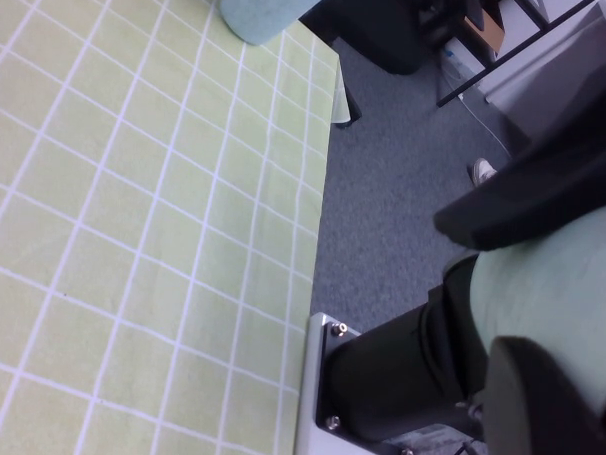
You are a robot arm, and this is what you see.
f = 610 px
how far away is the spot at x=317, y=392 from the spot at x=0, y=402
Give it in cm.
19.9
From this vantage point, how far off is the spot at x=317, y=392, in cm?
42.1
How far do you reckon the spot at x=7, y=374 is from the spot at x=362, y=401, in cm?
21.2
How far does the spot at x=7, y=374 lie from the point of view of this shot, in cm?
31.2
